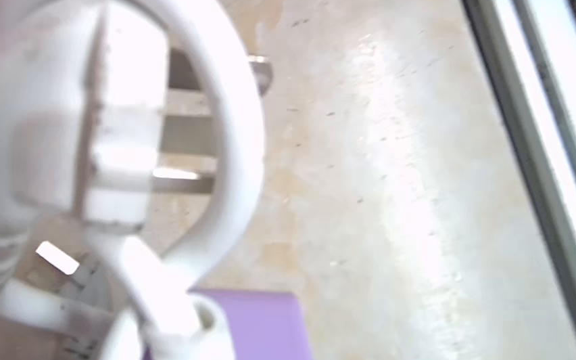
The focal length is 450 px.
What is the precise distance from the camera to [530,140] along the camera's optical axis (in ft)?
0.912

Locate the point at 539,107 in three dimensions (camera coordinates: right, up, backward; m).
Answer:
(0.134, 0.039, -0.277)

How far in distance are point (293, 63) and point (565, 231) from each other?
0.541 ft

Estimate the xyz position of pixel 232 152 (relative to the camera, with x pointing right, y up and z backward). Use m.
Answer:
(-0.008, 0.004, -0.060)

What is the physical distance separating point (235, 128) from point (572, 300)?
26.8 cm

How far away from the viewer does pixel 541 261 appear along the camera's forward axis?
0.888 feet

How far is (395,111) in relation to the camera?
27.0 cm

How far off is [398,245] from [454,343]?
52mm

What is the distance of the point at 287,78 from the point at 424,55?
79mm

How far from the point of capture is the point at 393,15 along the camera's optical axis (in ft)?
0.907

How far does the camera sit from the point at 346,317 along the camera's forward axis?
253 millimetres

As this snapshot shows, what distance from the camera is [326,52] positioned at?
0.881 ft

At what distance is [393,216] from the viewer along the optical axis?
0.263 metres

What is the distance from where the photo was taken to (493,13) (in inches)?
11.10

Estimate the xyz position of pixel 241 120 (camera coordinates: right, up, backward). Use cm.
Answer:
(-0.6, 0.7, -5.9)

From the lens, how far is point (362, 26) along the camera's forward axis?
27.3 centimetres

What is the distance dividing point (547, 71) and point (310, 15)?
13.5 centimetres
